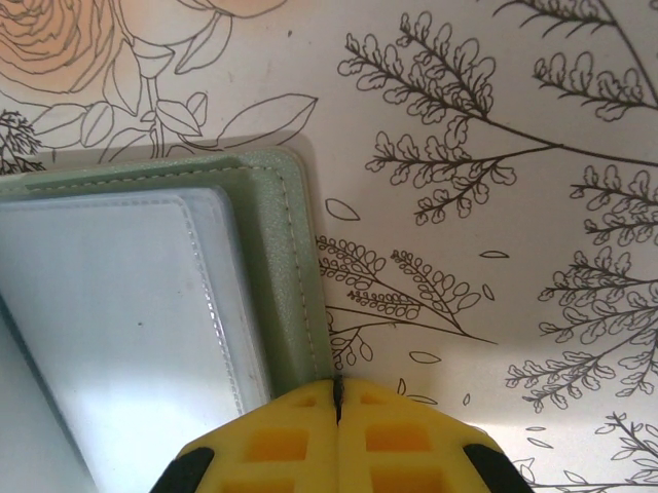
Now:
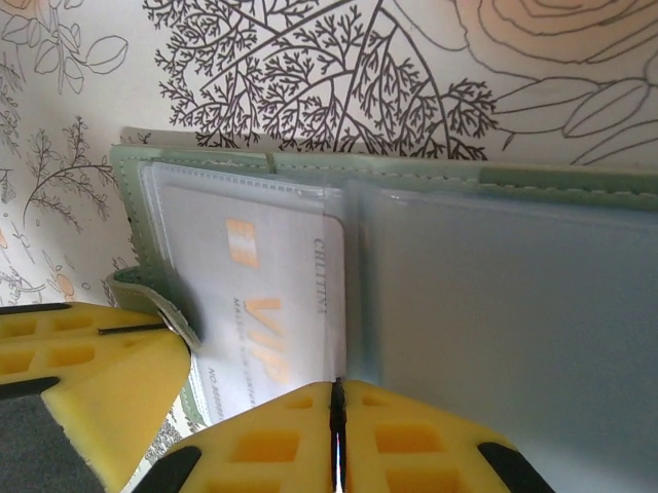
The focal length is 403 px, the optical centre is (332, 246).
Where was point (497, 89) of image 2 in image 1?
[28, 116]
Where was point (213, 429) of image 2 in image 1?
on the gripper
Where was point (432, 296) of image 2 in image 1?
[31, 288]
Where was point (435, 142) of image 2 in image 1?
[8, 162]
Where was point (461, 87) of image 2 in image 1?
[4, 116]
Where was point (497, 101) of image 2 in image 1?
[32, 125]
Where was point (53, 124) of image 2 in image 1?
out of view
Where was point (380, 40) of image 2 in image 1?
out of view
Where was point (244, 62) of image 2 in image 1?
out of view
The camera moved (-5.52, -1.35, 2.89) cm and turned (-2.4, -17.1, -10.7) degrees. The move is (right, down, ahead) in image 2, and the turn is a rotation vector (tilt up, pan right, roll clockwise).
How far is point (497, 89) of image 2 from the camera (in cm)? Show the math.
Same point in image 1: (28, 116)
Lens distortion: small
Corrected for the turn = (28, 116) rotated by (2.4, 17.1, 10.7) degrees = (208, 80)
Disparity in x = 208 - 497 = -289 px
Pixels from centre = 208 - 332 = -124 px
Depth = (focal length * move right - pixels from centre * move ahead) / disparity = (403 * (-5.52) - (-124) * 2.89) / (-289) = (-2224.56 - (-358.36)) / (-289) = -1866.2 / (-289) = 6.5 cm
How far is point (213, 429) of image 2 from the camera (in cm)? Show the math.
Same point in image 1: it moves with the camera, so can't triangulate
Depth by eye ≈ 6.9 cm
